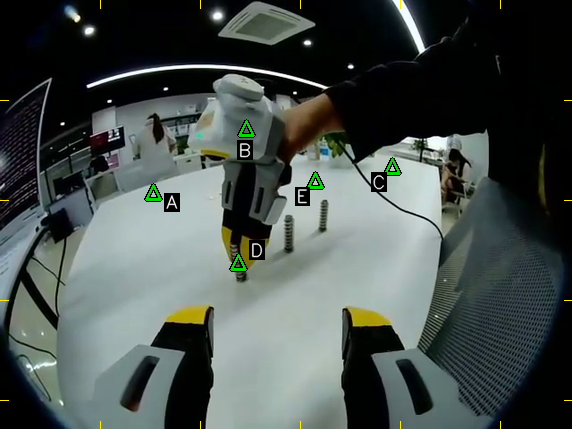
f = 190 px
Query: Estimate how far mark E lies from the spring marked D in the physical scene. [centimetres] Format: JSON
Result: {"answer_cm": 52.3}
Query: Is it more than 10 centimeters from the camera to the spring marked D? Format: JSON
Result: {"answer": true}
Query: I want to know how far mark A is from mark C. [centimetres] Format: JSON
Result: {"answer_cm": 137.0}
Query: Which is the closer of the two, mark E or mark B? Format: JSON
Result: {"answer": "mark B"}
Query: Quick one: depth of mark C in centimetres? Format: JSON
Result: {"answer_cm": 106.2}
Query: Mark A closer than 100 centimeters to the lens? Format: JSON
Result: {"answer": true}
